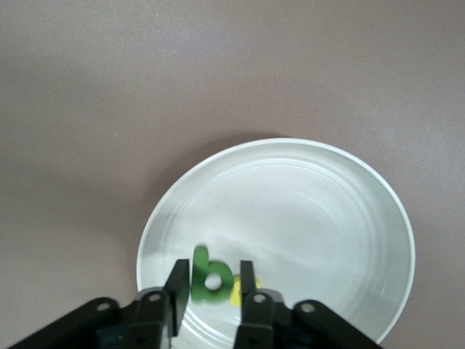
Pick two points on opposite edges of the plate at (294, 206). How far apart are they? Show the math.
Actual size ~ 18.3 cm
Edges: (159, 200), (414, 256)
Size in pixels = sqrt((414 - 159)**2 + (256 - 200)**2) = 261 px
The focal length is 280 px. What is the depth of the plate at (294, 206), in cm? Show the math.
Distance = focal length * actual size / size in pixels = 280 * 18.3 / 261 = 19.6 cm
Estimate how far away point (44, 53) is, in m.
0.18
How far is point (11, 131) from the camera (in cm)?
19.5
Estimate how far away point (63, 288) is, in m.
0.22
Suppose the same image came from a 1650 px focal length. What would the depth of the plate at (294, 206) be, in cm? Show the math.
Distance = focal length * actual size / size in pixels = 1650 * 18.3 / 261 = 115.7 cm
